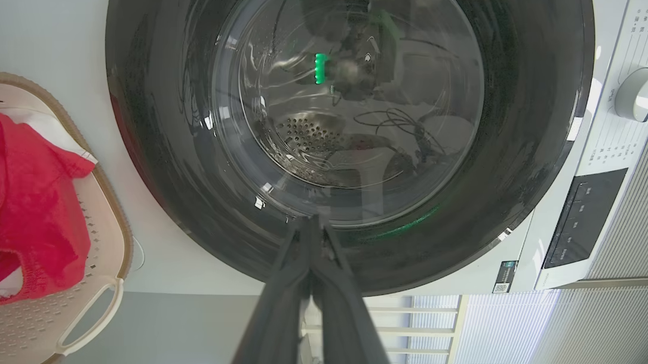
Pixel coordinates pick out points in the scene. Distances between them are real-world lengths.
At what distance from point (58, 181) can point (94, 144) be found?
2.87 inches

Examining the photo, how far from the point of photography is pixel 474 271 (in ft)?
1.321

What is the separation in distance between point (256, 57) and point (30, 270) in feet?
1.018

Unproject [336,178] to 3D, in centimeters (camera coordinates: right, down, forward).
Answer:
(1.6, -0.5, 37.6)

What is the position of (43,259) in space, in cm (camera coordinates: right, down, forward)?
(-28.5, 7.9, 28.4)

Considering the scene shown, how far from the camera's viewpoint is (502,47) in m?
0.257

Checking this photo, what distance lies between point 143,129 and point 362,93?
237 millimetres

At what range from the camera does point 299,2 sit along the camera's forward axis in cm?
28.1

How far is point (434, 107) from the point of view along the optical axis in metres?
0.314

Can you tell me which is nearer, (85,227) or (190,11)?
(190,11)

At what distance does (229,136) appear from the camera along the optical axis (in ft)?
1.097

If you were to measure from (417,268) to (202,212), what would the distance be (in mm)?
263

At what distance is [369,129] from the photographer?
0.343 m

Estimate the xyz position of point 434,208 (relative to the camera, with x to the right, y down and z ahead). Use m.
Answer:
(0.126, 0.030, 0.337)

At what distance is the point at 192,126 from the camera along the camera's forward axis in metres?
0.303

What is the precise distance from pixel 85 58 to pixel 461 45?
392 millimetres

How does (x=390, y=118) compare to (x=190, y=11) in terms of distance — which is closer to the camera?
(x=190, y=11)

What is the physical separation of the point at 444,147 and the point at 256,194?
22.7cm

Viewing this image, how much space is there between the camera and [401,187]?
1.164 ft

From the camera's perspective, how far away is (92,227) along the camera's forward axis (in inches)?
15.12
